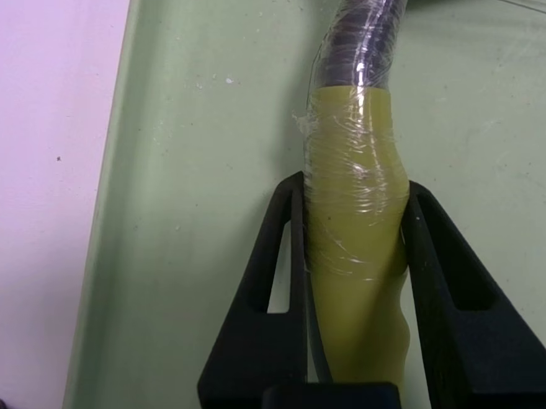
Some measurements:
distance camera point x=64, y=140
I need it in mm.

143

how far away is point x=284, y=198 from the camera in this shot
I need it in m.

0.112

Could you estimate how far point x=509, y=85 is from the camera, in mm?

120

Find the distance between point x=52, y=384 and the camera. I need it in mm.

148

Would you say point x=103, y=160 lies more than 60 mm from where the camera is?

yes

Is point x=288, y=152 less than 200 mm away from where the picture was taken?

yes

